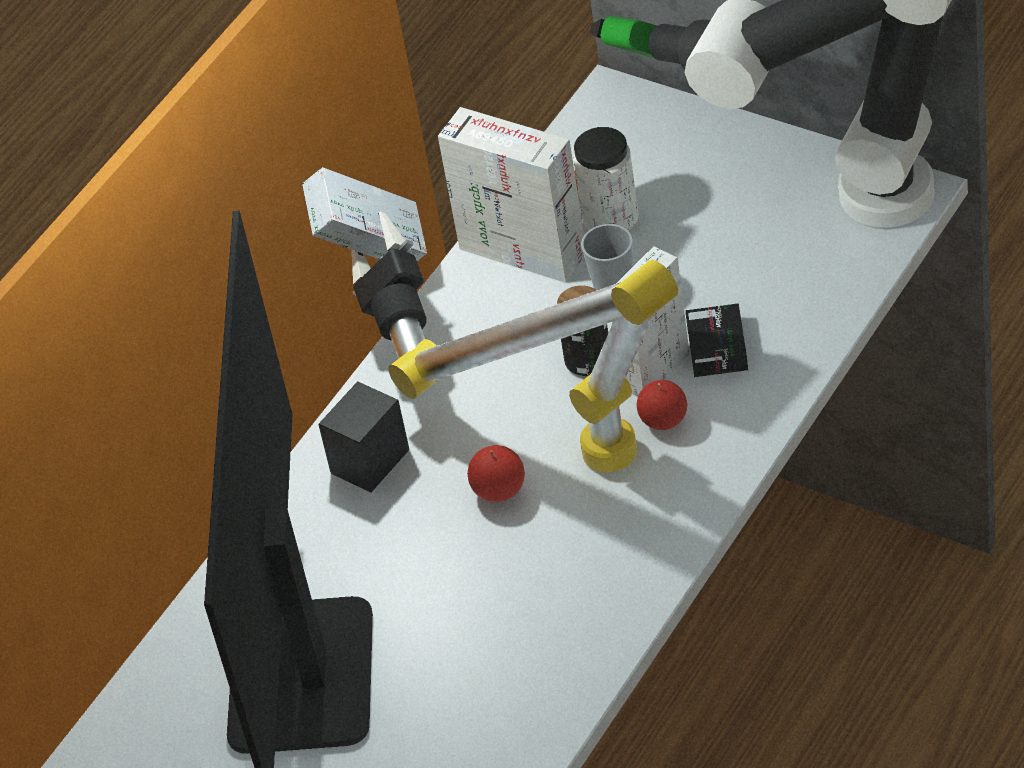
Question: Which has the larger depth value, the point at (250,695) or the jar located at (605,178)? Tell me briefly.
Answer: The jar located at (605,178), I'd say.

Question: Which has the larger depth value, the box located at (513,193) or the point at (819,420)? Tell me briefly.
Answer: The point at (819,420), I'd say.

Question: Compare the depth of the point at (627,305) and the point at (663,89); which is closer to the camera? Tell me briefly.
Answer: The point at (627,305), it seems.

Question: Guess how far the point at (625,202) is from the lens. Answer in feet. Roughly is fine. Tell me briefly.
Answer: That's 14 feet.

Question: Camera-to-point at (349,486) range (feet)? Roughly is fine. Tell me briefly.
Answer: I'd estimate 14 feet.

